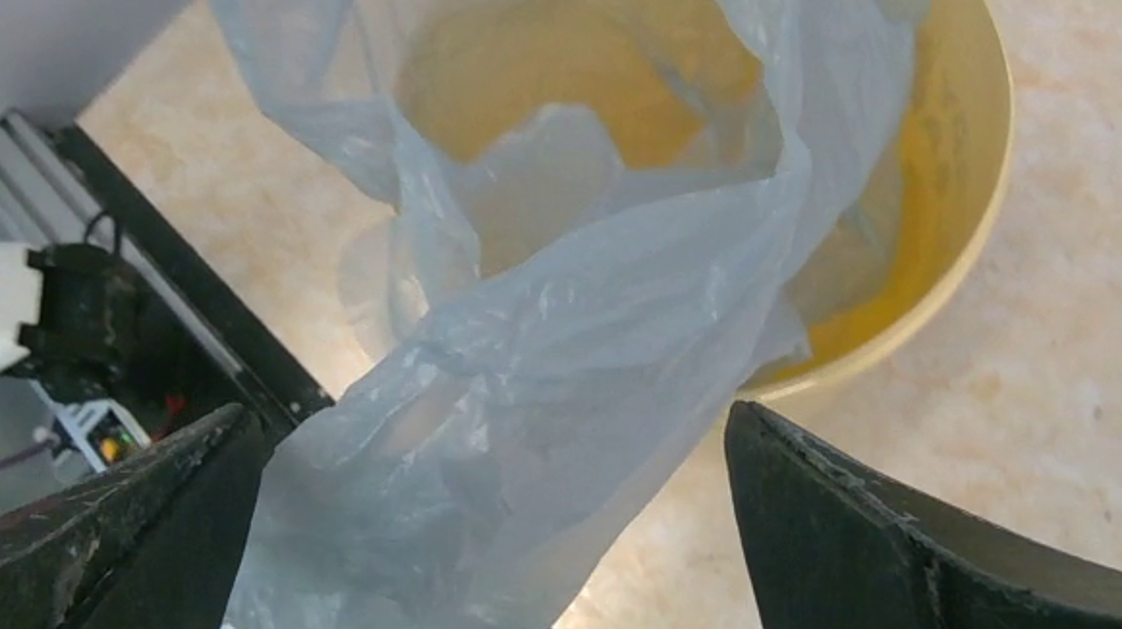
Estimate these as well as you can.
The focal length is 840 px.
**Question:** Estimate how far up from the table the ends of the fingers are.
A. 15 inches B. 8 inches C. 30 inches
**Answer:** A

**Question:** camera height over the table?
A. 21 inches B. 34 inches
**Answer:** A

